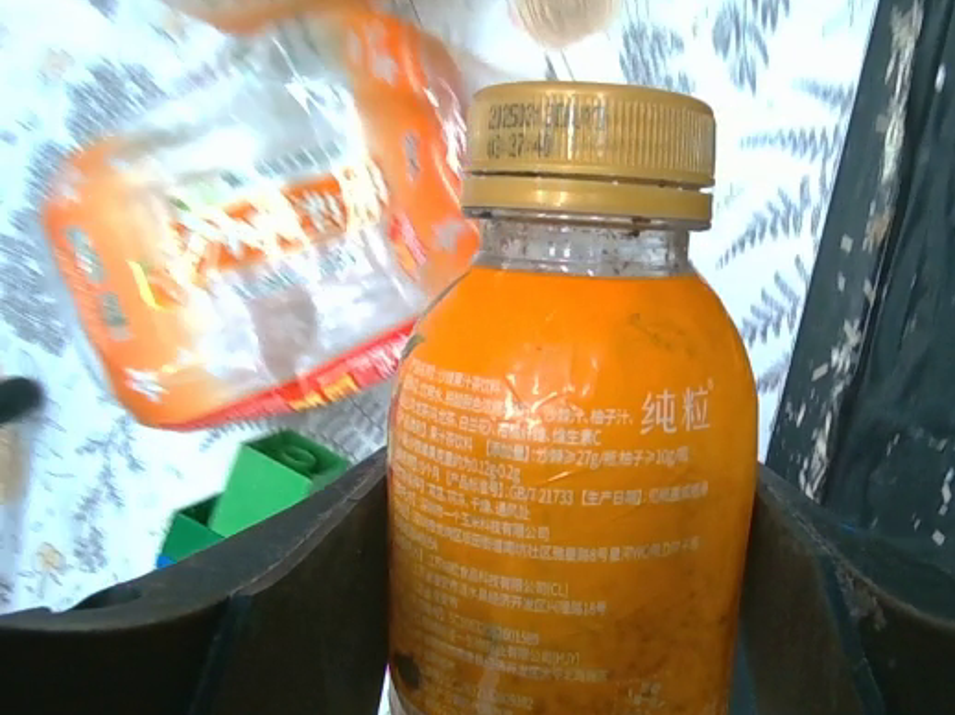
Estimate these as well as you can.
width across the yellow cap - 1.7 cm
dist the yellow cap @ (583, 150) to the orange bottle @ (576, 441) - 3.9 cm
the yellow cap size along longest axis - 3.7 cm
